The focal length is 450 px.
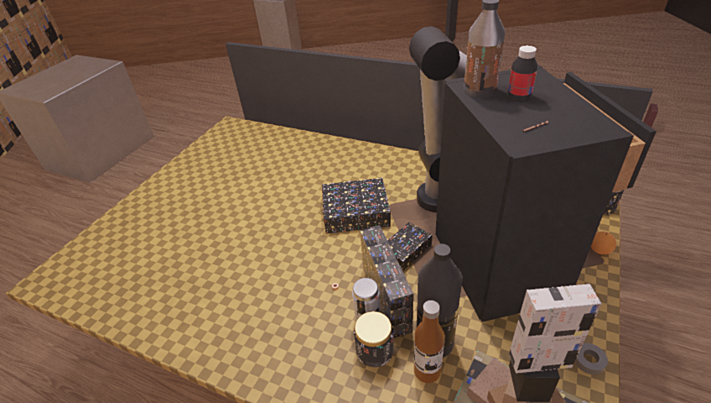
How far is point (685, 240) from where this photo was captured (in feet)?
6.917

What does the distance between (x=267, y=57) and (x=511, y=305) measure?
1348 millimetres

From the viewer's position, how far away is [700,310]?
1.819 m

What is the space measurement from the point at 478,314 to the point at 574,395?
0.836 feet

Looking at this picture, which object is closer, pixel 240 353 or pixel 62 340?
pixel 240 353

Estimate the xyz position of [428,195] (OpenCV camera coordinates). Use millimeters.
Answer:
(228, -20, 1383)

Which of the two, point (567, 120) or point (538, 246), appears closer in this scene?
point (567, 120)

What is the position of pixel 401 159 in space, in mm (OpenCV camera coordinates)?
(166, -153, 1613)

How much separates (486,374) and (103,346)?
5.468 ft

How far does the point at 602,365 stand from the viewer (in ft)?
3.122

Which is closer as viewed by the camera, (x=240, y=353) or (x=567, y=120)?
(x=567, y=120)

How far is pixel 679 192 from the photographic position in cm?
236.4

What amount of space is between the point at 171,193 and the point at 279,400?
887mm

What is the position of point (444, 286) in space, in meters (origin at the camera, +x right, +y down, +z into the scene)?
(0.172, 0.164, 0.857)

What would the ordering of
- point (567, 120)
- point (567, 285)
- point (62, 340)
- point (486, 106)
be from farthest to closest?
point (62, 340)
point (567, 285)
point (486, 106)
point (567, 120)

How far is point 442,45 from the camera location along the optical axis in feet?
3.429

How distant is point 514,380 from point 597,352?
0.922ft

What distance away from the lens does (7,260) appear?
7.625ft

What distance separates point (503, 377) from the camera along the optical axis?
0.920m

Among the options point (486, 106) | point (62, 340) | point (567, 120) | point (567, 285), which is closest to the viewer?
point (567, 120)

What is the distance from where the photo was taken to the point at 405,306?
989 millimetres

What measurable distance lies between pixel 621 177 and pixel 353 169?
0.882 m

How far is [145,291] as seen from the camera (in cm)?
122.1
